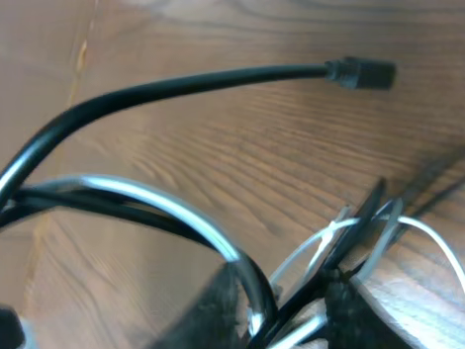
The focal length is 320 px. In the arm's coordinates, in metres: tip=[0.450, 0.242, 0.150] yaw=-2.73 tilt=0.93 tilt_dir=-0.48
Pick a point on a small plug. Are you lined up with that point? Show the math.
Small plug: at (363, 74)
Where the gripper would land, going straight down: (426, 274)
Error right in the image ≈ -0.030 m
Error up in the image ≈ 0.154 m
Image right, in the arm's axes = (cos(yaw), sin(yaw)) = (cos(-2.73), sin(-2.73)) = (-0.916, -0.400)
Image up, in the arm's axes = (-sin(yaw), cos(yaw)) = (0.400, -0.916)
Move = error right × image right + error up × image up = -0.030 × (-0.916, -0.400) + 0.154 × (0.400, -0.916) = (0.089, -0.129) m
Target = tip + move = (0.450, 0.242) + (0.089, -0.129) = (0.539, 0.113) m
Distance to move = √(0.089² + (-0.129)²) = 0.157 m
Lined up (within 0.02 m)? 0.157 ≥ 0.02, so no
